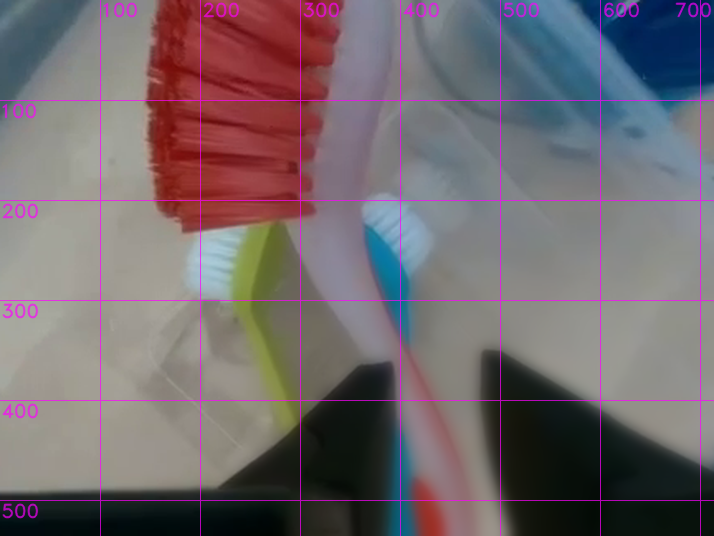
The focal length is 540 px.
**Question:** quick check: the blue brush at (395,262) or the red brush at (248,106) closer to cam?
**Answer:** red brush

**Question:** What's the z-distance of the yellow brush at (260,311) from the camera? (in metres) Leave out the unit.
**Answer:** 0.229

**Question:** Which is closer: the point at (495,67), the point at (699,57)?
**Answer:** point at (699,57)

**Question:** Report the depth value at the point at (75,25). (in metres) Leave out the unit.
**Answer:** 0.228

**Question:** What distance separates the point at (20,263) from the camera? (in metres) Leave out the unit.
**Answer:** 0.229

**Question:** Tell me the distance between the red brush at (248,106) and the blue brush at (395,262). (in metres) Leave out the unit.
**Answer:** 0.115

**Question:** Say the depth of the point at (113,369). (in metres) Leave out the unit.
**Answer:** 0.233

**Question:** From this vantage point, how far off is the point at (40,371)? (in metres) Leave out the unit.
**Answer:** 0.231

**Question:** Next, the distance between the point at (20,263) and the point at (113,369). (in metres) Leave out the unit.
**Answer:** 0.058

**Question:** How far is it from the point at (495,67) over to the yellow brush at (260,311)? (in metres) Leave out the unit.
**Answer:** 0.152

